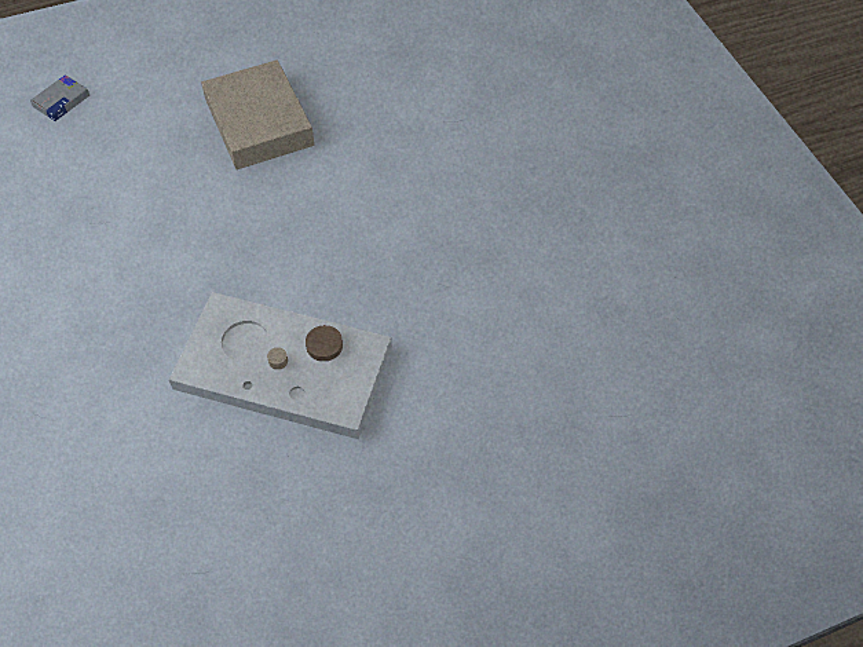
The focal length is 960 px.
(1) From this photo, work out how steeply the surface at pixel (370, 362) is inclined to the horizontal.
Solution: around 0°
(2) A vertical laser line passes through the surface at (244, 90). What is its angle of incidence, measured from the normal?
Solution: around 0°
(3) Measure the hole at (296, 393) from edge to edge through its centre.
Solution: around 0.5 inches
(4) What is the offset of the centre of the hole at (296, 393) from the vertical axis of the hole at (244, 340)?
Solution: around 3.0 inches
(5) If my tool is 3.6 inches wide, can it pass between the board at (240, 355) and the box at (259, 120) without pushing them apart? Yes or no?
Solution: yes
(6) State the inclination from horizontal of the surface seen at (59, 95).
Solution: around 0°
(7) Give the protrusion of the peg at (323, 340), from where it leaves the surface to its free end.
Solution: around 0.3 inches
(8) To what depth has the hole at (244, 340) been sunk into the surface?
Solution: around 0.2 inches
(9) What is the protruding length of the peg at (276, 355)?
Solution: around 0.4 inches
